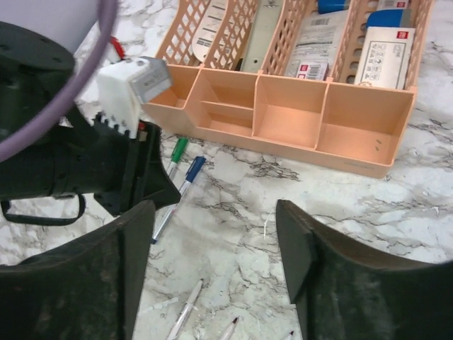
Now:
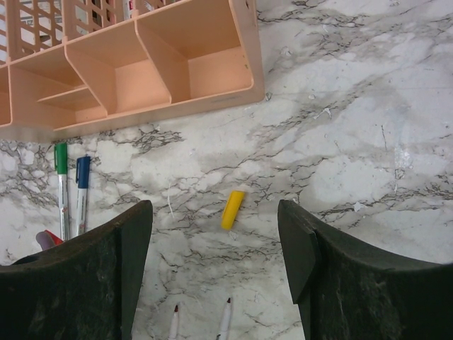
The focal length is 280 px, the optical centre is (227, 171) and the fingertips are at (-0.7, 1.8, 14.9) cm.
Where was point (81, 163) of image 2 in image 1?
[197, 161]
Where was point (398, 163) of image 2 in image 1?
out of view
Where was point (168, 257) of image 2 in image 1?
[245, 271]
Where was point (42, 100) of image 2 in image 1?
[205, 102]
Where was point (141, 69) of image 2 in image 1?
[291, 115]
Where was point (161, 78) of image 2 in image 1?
[319, 129]
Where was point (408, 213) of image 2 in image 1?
out of view
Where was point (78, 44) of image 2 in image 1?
[268, 79]
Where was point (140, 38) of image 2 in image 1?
[325, 97]
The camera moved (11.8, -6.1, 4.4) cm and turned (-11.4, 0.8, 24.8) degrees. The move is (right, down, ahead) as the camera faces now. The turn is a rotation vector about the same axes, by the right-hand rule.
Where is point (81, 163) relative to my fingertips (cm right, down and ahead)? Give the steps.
In image 1: (197, 161)
Lens distortion: small
Corrected for the turn = (197, 161) rotated by (11.4, -0.8, -24.8) degrees = (179, 121)
Disparity in x = 179 - 81 = 98 px
Pixels from centre = 179 - 227 = -48 px
Depth = (focal length * move right - pixels from centre * move ahead) / disparity = (280 * 11.8 - (-48) * 4.4) / 98 = (3304 - (-211.2)) / 98 = 3515.2 / 98 = 35.9 cm
Right of the camera ≈ -19.1 cm
Down from the camera ≈ -1.0 cm
Offset = (right, down, depth) - fingertips = (-19.1, -1.0, 35.9) - (-0.7, 1.8, 14.9) = (-18.4, -2.8, 21.0) cm
Between the fingers? no
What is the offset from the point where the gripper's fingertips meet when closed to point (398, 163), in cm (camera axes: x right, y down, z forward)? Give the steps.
In image 1: out of view, so can't triangulate
Depth ≈ 23.5 cm
Right of the camera ≈ 14.6 cm
Down from the camera ≈ -0.7 cm
Offset = (right, down, depth) - fingertips = (14.6, -0.7, 23.5) - (-0.7, 1.8, 14.9) = (15.3, -2.5, 8.6) cm
Between the fingers? no
